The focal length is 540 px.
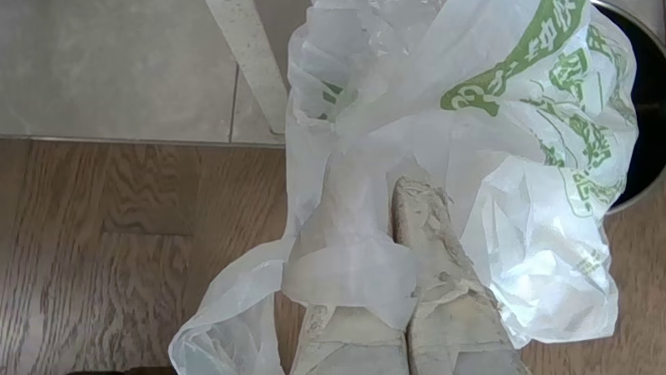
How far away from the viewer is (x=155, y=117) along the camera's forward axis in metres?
0.789

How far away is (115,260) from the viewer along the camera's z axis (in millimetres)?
740

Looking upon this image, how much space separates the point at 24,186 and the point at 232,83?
332 mm

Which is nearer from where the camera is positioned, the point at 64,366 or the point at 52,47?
the point at 64,366

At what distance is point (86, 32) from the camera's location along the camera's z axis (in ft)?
2.735

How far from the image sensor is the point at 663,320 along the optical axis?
27.16 inches

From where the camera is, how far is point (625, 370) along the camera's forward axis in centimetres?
67.9

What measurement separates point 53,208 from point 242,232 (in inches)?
10.77

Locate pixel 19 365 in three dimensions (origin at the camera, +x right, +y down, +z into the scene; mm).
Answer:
(-425, 242, 716)

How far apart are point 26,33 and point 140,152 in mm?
272

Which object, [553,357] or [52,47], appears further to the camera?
[52,47]

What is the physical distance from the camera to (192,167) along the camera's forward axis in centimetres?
76.6

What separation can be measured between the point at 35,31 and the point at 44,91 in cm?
10.2

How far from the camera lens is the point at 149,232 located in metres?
0.747

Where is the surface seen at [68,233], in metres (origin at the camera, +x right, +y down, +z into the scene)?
(-0.370, 0.066, 0.754)

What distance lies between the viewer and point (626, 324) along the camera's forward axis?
0.691 meters

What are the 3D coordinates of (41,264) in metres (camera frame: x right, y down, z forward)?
(-0.406, 0.108, 0.747)

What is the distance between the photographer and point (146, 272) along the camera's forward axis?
0.733 meters

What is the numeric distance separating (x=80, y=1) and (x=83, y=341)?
20.10 inches

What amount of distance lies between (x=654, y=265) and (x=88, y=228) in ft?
2.547

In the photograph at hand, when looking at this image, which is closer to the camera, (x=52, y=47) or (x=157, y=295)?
(x=157, y=295)
